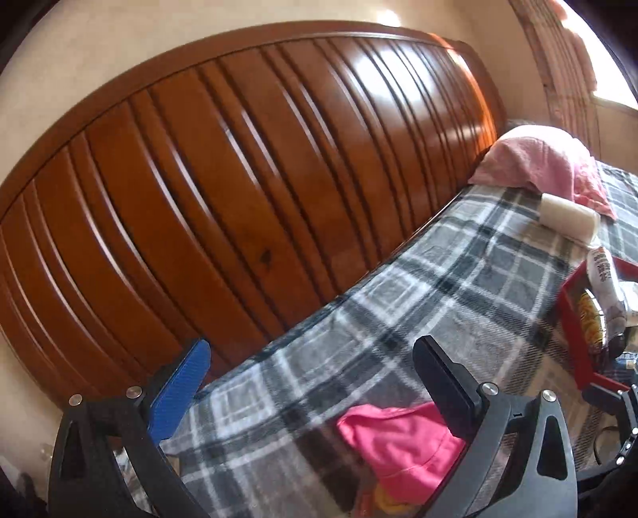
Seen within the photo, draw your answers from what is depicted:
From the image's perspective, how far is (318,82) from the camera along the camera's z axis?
338 millimetres

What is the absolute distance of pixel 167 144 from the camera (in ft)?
0.85

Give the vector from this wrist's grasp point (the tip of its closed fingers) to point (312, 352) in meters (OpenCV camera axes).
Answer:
(0.000, 0.104, 0.248)

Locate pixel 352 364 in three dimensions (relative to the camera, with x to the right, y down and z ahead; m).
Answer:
(0.059, 0.144, 0.337)

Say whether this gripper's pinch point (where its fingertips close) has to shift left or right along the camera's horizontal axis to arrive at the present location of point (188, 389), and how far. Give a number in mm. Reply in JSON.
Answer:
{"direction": "left", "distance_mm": 50}

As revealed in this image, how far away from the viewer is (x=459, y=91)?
54.6 cm

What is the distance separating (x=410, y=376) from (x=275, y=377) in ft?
0.67

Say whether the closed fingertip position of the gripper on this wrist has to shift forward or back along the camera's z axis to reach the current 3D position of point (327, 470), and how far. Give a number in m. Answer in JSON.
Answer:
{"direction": "forward", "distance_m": 0.090}

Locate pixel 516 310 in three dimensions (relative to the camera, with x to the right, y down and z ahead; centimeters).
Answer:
(31.5, 6.9, 27.7)

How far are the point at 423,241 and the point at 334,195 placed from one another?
0.754 ft

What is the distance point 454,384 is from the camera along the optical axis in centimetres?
6.9

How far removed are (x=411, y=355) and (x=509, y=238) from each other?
13.07 inches

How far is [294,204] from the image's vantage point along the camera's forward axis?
36.2 centimetres

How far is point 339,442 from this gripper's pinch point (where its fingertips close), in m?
0.22

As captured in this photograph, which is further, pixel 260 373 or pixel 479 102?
pixel 479 102

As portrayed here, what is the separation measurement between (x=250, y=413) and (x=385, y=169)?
0.49 meters

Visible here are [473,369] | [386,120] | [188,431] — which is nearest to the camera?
[473,369]

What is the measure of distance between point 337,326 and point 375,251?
0.545ft

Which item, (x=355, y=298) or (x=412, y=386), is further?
(x=355, y=298)

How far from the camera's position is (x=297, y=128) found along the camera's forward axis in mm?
339

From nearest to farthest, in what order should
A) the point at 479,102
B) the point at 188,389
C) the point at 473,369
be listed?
the point at 188,389 < the point at 473,369 < the point at 479,102

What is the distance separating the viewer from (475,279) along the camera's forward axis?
0.36 meters

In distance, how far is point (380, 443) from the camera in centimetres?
22.0

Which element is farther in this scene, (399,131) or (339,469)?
(399,131)

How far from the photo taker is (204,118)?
0.27m

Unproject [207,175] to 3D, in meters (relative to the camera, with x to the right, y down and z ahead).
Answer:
(-0.141, -0.122, 0.294)

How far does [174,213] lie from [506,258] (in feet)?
1.82
